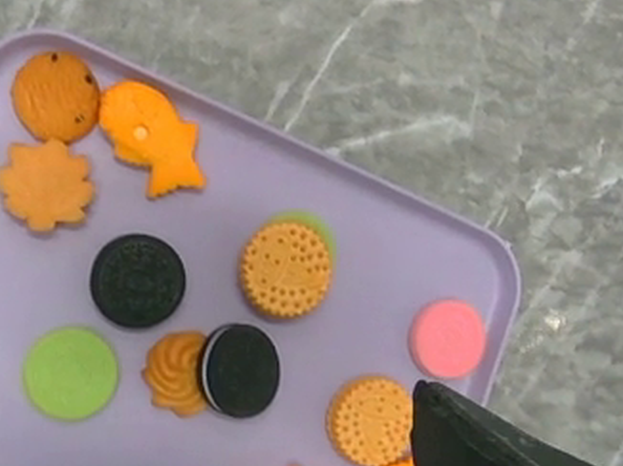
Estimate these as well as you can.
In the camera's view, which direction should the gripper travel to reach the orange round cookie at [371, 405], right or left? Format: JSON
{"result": "right"}

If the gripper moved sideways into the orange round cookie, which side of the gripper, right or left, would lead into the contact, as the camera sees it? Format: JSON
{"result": "right"}

